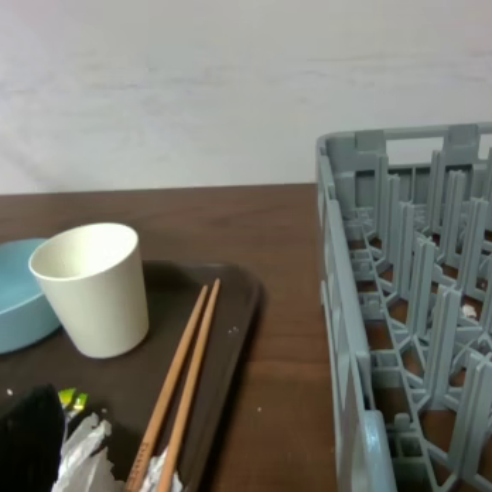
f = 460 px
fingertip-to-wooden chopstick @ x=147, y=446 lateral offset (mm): left: 80
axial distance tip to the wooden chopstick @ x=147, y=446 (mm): 128
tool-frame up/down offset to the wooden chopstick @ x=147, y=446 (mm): down: 148
